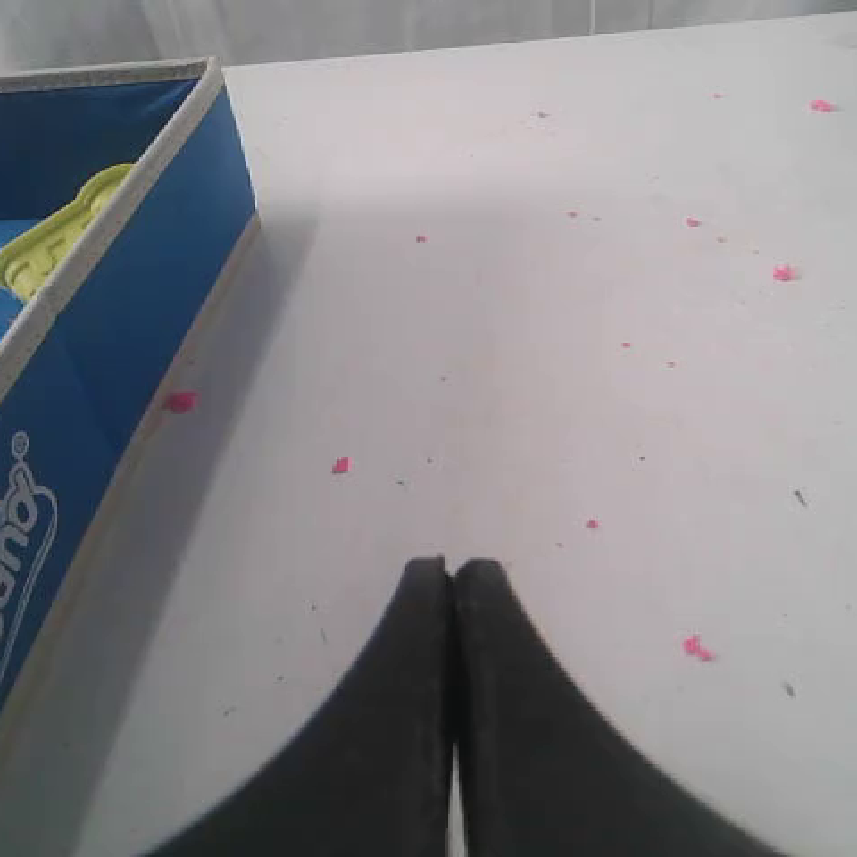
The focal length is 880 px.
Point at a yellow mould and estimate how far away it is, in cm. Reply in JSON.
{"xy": [52, 236], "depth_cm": 39.2}
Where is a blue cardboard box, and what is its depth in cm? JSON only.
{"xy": [90, 418], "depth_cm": 27.9}
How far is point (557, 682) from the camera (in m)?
0.085
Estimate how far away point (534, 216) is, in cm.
43.1
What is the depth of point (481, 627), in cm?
9.5
